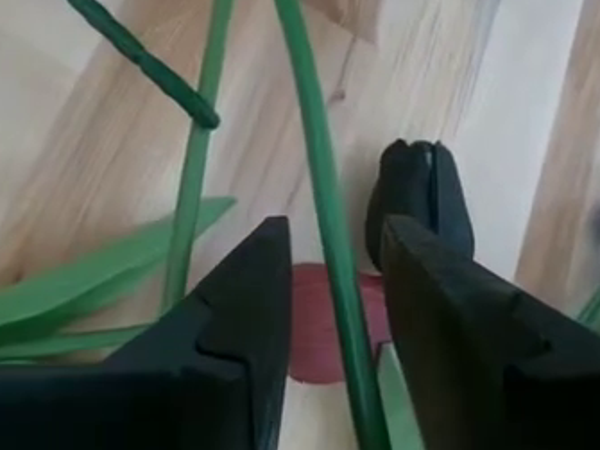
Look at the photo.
Measured at the fingertips, my distance to the leaf at (25, 311) is 9.0 centimetres.
